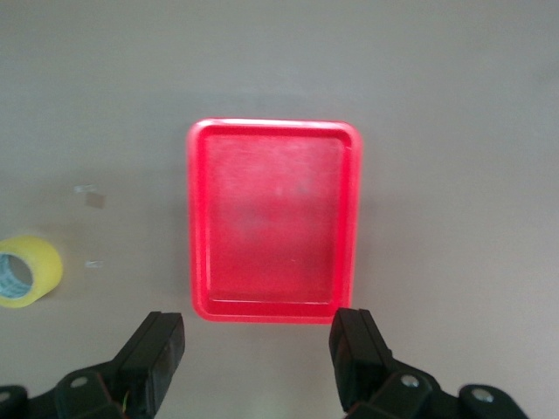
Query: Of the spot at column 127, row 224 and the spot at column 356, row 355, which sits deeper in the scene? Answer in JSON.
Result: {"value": "spot at column 127, row 224"}
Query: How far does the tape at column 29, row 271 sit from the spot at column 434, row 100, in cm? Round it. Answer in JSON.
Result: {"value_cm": 74}
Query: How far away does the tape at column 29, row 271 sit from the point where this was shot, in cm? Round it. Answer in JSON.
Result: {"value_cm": 58}
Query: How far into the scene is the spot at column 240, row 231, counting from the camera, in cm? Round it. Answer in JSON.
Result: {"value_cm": 57}
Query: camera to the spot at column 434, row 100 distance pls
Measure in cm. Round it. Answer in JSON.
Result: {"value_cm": 53}
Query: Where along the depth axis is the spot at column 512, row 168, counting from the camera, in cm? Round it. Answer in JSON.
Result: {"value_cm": 55}
